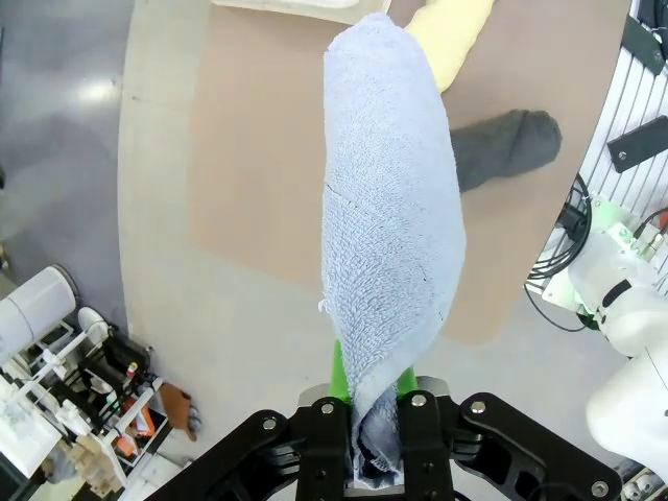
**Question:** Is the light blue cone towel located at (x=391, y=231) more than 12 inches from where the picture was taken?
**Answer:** no

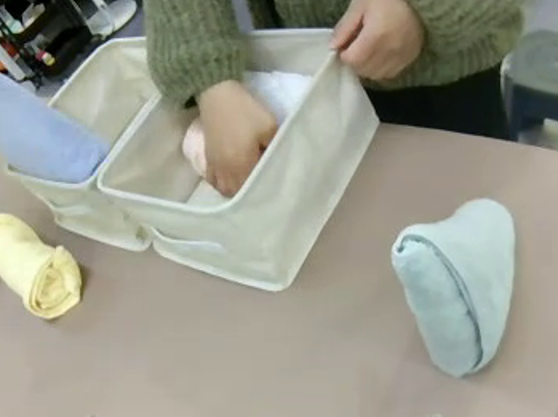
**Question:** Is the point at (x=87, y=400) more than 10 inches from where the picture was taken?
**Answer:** yes

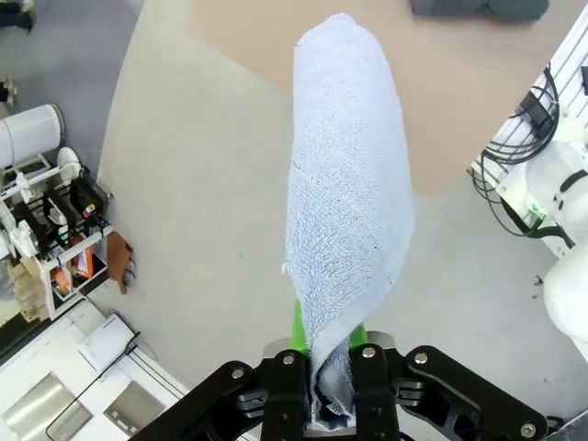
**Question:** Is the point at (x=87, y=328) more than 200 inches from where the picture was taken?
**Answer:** no

